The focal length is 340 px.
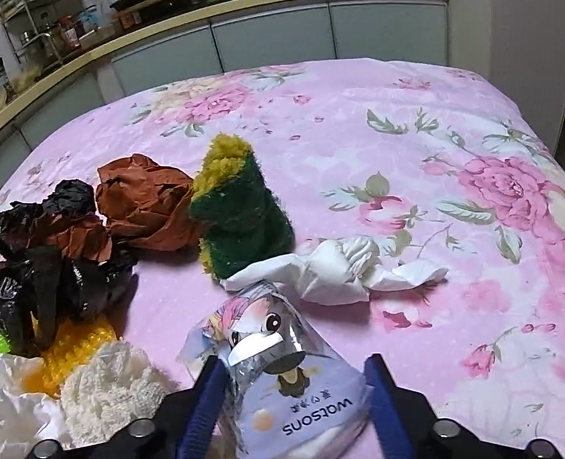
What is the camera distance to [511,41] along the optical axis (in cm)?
64.6

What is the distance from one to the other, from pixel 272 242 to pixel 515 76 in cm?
96.0

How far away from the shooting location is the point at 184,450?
65 millimetres

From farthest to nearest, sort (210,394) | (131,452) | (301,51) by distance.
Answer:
(301,51) > (210,394) > (131,452)

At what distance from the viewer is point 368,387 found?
99 mm

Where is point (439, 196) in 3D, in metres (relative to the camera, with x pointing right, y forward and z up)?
(0.090, 0.181, 0.021)

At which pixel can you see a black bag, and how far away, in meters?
[44,272], 0.122 meters

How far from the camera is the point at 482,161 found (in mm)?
201

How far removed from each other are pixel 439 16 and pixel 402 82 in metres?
0.841

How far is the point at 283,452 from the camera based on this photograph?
8.4cm

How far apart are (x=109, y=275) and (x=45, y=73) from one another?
1.347 meters

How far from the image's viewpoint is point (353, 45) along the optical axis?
3.148ft

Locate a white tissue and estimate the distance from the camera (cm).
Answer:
(342, 272), 12.4 cm

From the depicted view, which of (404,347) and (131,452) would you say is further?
(404,347)

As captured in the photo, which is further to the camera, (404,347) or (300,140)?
(300,140)

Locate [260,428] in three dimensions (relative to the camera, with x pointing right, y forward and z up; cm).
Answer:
(-0.7, 8.8, -5.8)

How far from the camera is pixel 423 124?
24.9cm

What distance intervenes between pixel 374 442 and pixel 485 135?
23.6 centimetres

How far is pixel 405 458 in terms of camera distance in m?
0.062
